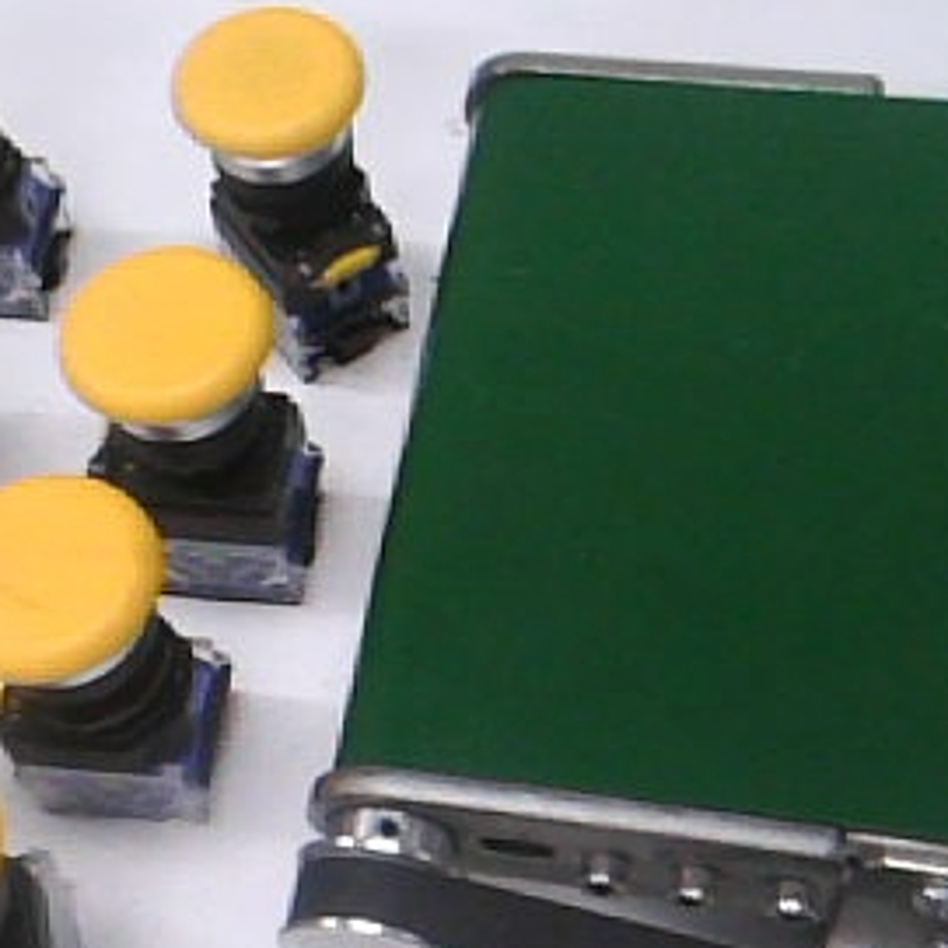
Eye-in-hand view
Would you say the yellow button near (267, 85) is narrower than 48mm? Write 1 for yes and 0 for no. 1
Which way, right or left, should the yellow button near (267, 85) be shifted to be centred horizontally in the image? Right
